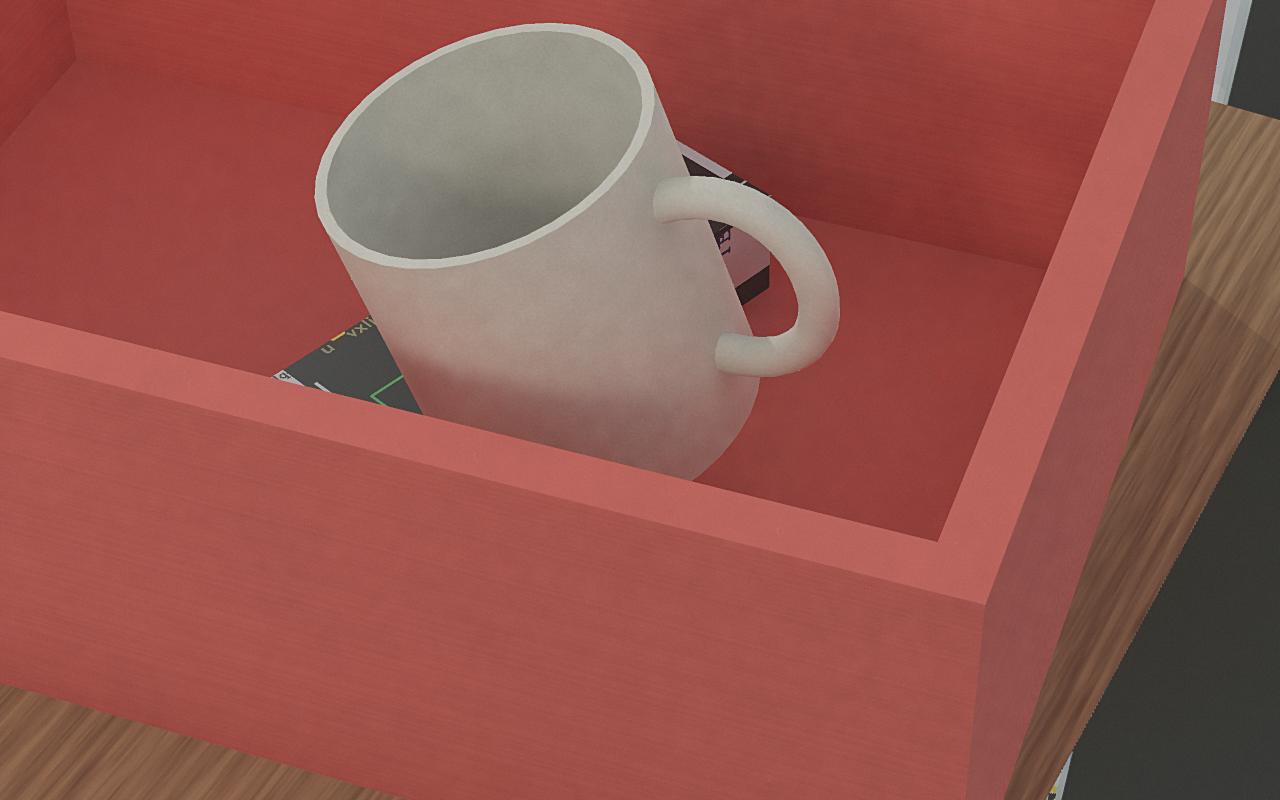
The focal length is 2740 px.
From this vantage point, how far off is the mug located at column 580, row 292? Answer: The distance from the camera to the mug located at column 580, row 292 is 630mm.
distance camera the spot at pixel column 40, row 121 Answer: The z-distance from the camera to the spot at pixel column 40, row 121 is 879mm.
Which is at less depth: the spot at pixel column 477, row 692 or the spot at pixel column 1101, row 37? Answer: Out of the spot at pixel column 477, row 692 and the spot at pixel column 1101, row 37, closest to the camera is the spot at pixel column 477, row 692.
